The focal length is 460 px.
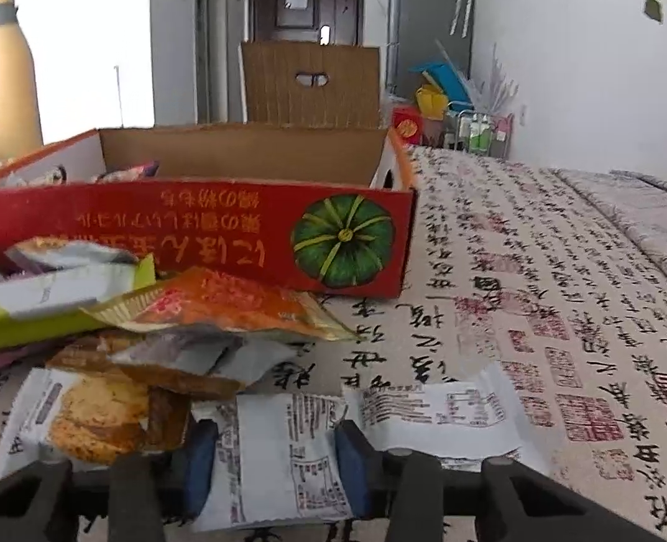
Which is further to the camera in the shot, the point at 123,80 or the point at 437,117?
the point at 123,80

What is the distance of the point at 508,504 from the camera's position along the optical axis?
6.9 centimetres

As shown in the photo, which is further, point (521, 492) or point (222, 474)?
point (222, 474)

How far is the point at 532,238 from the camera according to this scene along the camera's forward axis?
0.42m

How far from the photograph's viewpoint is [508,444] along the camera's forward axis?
0.539ft

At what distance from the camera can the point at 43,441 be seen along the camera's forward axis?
129 millimetres

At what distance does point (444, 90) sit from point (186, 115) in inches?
73.33

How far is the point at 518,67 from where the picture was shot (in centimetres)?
186.2

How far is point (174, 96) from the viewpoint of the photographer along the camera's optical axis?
2972 millimetres

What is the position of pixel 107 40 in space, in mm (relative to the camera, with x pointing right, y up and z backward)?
(-1366, 1518, -2424)

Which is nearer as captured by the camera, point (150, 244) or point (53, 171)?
point (150, 244)

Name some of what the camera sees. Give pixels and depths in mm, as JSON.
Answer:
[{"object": "white snack packet", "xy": [275, 463], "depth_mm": 119}, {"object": "counter", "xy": [554, 308], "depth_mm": 301}, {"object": "red box", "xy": [188, 240], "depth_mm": 272}]

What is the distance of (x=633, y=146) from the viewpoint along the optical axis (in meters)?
0.95

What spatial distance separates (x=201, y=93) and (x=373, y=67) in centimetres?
269.0

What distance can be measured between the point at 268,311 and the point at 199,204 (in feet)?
0.35

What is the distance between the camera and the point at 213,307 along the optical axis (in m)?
0.17

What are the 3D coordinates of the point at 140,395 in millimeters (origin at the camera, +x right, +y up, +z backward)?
(-75, -48, -164)

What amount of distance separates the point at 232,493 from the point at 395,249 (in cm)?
18.3
